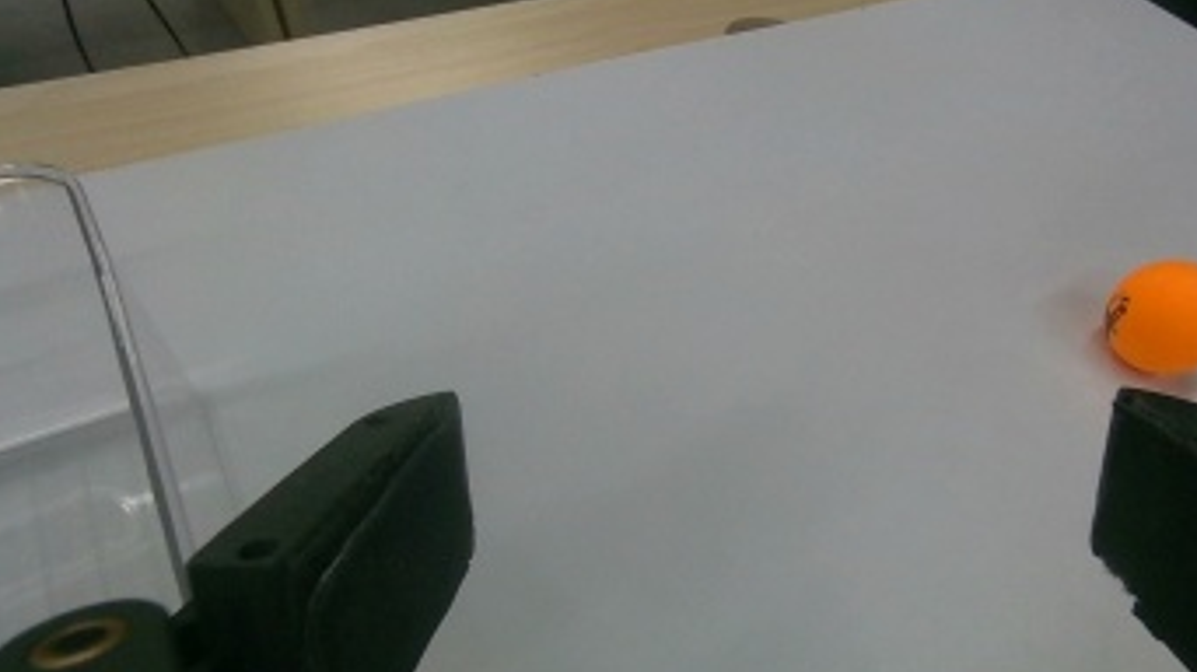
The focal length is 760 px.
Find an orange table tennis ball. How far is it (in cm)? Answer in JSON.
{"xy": [1167, 316], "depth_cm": 25.4}
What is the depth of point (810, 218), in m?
0.30
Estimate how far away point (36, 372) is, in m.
0.21
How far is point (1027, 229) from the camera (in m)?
0.32
